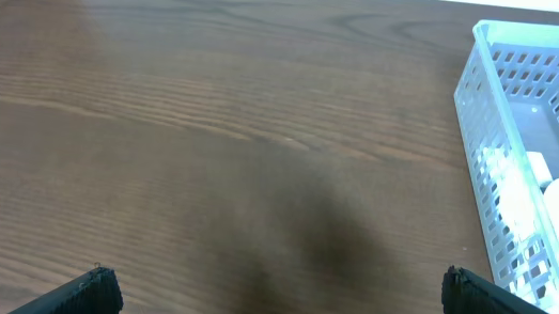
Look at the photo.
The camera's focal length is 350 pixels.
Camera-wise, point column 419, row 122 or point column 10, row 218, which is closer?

point column 10, row 218

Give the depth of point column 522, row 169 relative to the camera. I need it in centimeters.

24.6 cm

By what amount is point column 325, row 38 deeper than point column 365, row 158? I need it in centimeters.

13.4 cm

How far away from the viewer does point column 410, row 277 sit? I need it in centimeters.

28.4 cm

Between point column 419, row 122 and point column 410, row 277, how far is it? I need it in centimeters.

18.4 cm

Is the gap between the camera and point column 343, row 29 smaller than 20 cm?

no

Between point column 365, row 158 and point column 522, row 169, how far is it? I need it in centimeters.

14.3 cm

